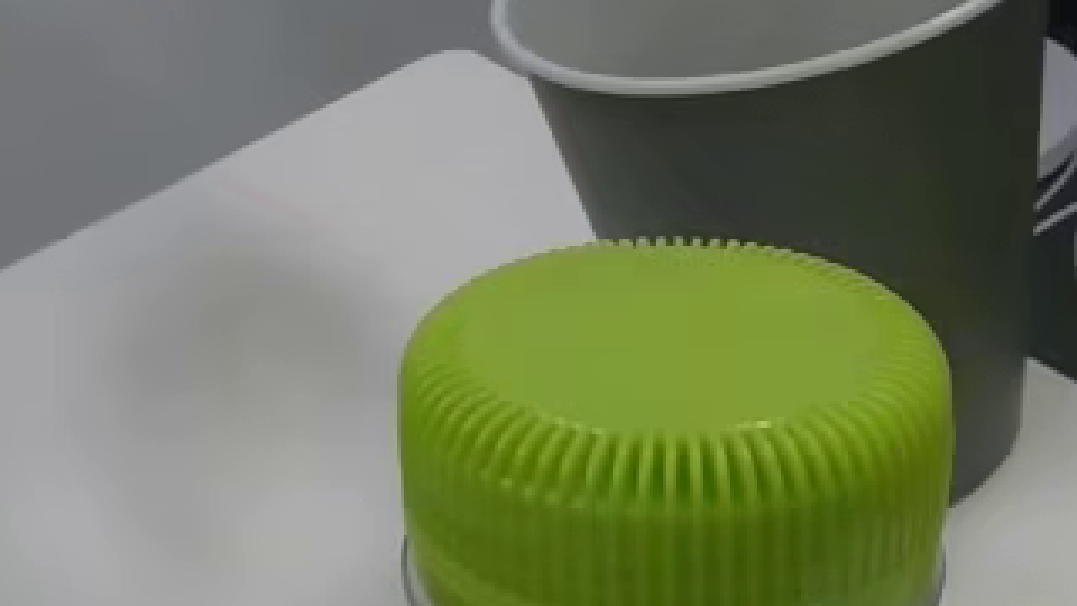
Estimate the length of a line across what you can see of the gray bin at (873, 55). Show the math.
Real size: about 17.6 cm
Edges: (549, 123), (1035, 172)
Size in pixels = sqrt((1035 - 549)^2 + (172 - 123)^2) = 488 px
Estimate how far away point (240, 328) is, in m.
0.82
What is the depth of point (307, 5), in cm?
186.3
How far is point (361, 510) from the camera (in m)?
0.66
